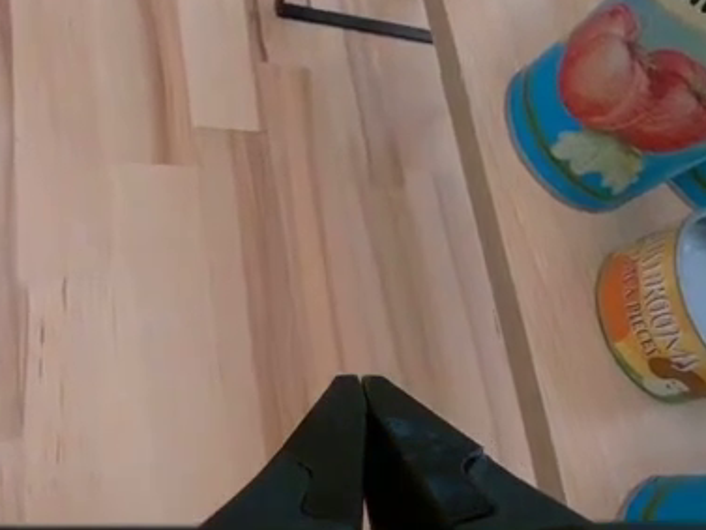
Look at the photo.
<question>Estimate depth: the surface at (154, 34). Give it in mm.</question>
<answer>357 mm</answer>
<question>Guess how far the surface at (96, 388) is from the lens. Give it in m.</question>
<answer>0.274 m</answer>
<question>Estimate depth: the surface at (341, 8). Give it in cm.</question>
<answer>43.5 cm</answer>
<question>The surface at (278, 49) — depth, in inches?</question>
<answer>15.6 in</answer>
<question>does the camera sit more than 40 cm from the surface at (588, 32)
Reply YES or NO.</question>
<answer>NO</answer>
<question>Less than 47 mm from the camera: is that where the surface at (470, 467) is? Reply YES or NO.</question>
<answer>NO</answer>
